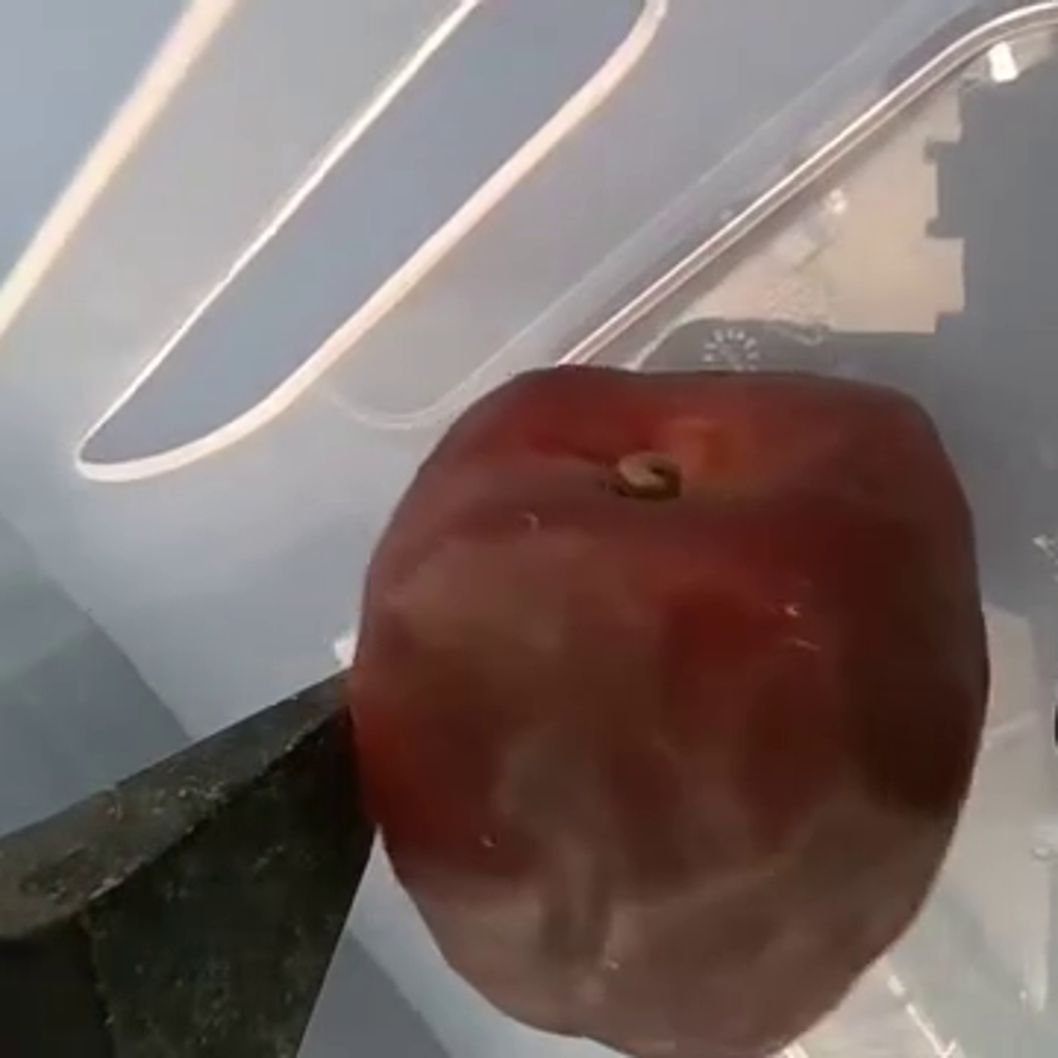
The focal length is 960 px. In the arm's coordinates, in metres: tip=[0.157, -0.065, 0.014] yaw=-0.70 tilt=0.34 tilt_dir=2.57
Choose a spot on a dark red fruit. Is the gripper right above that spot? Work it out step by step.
Dark red fruit: at (668, 733)
Spot straight below the gripper: (748, 703)
Error right in the picture ~ 0.000 m
Error up in the picture ~ 0.013 m (measured in the arm's xy plane; from this camera angle, the point appears below the landing spot)
Picture right, in the arm's axes = (cos(yaw), sin(yaw)) = (cos(-0.70), sin(-0.70)) = (0.765, -0.644)
Picture up, in the arm's axes = (-sin(yaw), cos(yaw)) = (0.644, 0.765)
Move = error right * picture right + error up * picture up = 0.000 * (0.765, -0.644) + 0.013 * (0.644, 0.765) = (0.008, 0.010) m
New position = tip + move = (0.157, -0.065) + (0.008, 0.010) = (0.165, -0.055) m
Distance to move = sqrt(0.008**2 + 0.010**2) = 0.013 m
Lined up (within 0.02 m)? 0.013 < 0.02, so yes
